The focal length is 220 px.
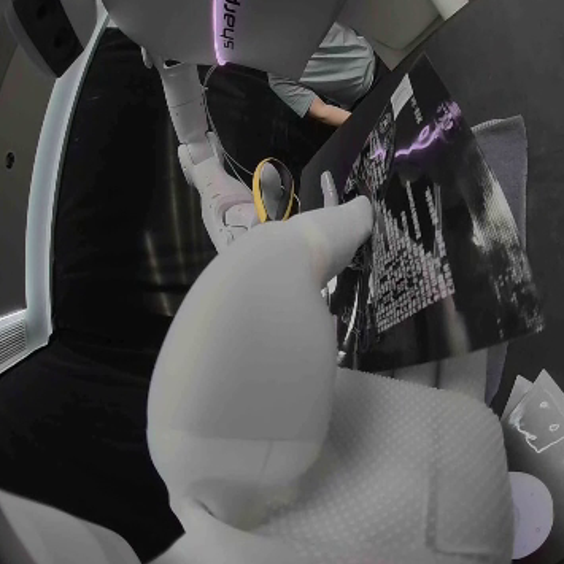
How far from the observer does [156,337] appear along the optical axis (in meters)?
1.40

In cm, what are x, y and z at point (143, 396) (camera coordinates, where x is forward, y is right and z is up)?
(100.2, -76.3, -49.7)

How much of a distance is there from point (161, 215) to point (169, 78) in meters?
1.08

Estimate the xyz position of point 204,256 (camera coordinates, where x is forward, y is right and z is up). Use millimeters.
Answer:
(1413, -529, 132)

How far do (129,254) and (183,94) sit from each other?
3.928 ft

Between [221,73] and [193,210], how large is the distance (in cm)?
82.2

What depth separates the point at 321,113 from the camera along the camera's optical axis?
0.85m

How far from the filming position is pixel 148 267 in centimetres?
132.7

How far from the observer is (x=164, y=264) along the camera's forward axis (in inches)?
53.42

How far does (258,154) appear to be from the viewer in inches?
51.53

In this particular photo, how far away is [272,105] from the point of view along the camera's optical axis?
53.16 inches

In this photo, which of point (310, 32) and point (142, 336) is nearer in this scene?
point (310, 32)

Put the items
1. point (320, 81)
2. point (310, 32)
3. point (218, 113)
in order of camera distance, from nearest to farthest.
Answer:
point (310, 32), point (320, 81), point (218, 113)

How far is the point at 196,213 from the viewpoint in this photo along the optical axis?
1.37m

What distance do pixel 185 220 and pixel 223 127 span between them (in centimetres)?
54.5

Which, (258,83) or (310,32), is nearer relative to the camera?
(310,32)

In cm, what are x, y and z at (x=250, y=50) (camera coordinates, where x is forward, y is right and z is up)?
(22.7, -5.4, 25.1)

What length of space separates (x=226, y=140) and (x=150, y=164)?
1.802 feet

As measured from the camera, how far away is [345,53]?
0.73 metres

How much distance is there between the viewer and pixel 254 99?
4.322 feet

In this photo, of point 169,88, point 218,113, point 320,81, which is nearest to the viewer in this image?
point 169,88

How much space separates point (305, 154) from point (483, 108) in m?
1.40
